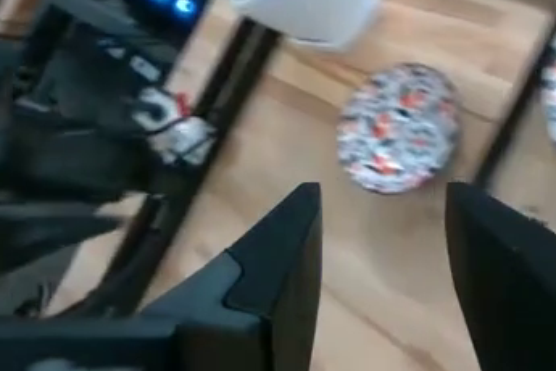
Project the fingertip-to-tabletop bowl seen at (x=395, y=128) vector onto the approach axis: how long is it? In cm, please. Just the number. 38.5
